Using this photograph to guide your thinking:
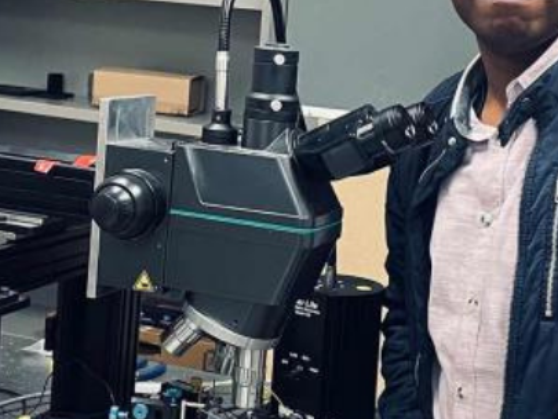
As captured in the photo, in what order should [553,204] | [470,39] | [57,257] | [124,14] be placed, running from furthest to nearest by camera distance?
[124,14], [470,39], [57,257], [553,204]

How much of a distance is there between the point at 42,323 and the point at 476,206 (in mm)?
1489

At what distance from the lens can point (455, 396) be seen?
4.44 ft

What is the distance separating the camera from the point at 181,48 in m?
3.06

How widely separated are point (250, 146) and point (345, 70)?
4.43ft

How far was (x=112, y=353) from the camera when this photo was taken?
1636 mm

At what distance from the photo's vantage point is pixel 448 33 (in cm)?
252

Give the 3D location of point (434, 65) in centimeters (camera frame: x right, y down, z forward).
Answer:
(32, -30, 253)

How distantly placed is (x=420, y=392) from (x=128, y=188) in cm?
44

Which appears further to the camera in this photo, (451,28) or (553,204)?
(451,28)

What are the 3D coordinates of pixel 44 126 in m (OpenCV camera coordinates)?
(-0.61, -0.22, 3.18)

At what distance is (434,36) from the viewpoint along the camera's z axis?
8.28ft

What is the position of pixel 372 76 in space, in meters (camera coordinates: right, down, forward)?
(0.20, -0.28, 2.58)

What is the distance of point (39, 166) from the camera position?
4.67 feet

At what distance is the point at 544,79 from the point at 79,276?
66 centimetres

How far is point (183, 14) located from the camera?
304 cm

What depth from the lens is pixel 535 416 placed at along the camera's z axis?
4.13 ft

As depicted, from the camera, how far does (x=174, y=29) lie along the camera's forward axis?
121 inches

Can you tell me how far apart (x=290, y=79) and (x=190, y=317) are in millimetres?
273

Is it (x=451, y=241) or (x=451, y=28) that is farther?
(x=451, y=28)

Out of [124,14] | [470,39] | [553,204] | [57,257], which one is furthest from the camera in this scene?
[124,14]

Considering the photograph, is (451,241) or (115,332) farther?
(115,332)

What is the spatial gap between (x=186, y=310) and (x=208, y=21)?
1.84m
